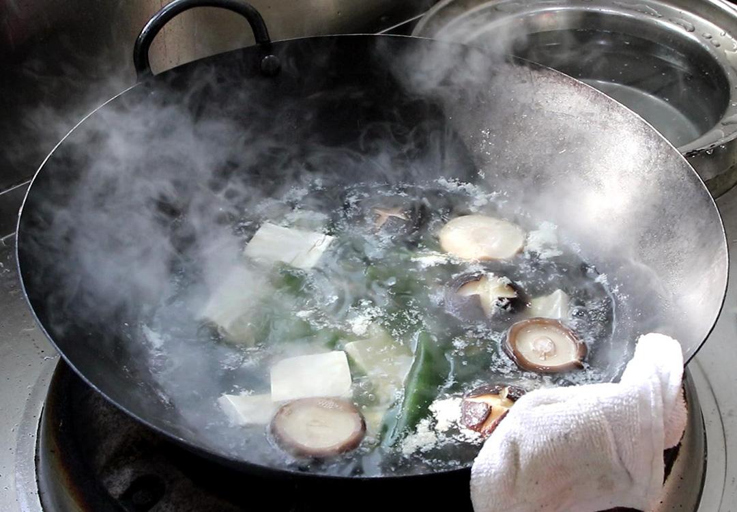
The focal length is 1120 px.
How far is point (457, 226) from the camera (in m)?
0.76
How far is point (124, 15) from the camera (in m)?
0.75
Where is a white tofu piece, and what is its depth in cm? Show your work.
Position in the image: (287, 246)
Endpoints: (248, 244), (326, 248)
Apparent span = √((326 − 248)² + (248 − 244)²) = 78 px
True span ≈ 5.2 cm
Distance = focal length × true span ÷ apparent span = 1120 × 5.2 ÷ 78 = 74.7 cm
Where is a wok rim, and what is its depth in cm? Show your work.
Position in the image: (293, 472)
Endpoints: (51, 343), (716, 209)
Apparent span = √((716 − 51)² + (343 − 209)²) = 678 px
True span ≈ 32.2 cm
Distance = focal length × true span ÷ apparent span = 1120 × 32.2 ÷ 678 = 53.2 cm
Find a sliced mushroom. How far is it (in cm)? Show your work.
Position in the image: (318, 427)
Endpoints: (271, 428), (365, 426)
Apparent span = √((365 − 271)² + (428 − 426)²) = 94 px
True span ≈ 5.1 cm
Distance = focal length × true span ÷ apparent span = 1120 × 5.1 ÷ 94 = 60.8 cm
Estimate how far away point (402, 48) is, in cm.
77.5
